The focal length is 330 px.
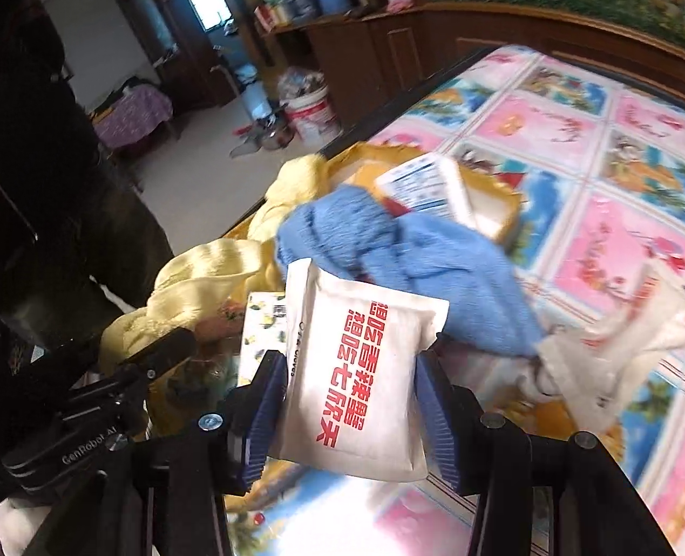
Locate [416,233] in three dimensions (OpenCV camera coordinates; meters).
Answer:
(0.045, -0.027, 0.199)

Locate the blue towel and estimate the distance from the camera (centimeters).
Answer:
[392, 246], 19.6 centimeters

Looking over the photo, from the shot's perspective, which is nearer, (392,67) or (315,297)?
(315,297)

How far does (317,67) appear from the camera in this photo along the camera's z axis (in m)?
1.64

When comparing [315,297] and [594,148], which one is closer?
[315,297]

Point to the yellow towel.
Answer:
(209, 268)

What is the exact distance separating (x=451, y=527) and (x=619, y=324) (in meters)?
0.16

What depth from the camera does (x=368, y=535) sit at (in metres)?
0.15

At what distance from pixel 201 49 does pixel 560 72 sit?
3501mm

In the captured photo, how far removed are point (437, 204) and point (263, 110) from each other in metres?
2.56

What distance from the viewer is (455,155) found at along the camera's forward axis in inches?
12.13

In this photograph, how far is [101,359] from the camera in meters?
0.18

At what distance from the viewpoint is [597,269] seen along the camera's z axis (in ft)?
0.63

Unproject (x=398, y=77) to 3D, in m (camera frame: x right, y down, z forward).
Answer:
(0.248, -0.890, 1.268)

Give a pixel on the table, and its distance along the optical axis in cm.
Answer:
(608,202), 21.9 cm

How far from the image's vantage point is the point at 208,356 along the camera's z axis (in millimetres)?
208

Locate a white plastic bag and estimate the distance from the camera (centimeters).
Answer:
[624, 332], 14.0 centimeters

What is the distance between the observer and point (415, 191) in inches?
9.44

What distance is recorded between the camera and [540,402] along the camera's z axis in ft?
0.53

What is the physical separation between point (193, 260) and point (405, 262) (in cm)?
13.4
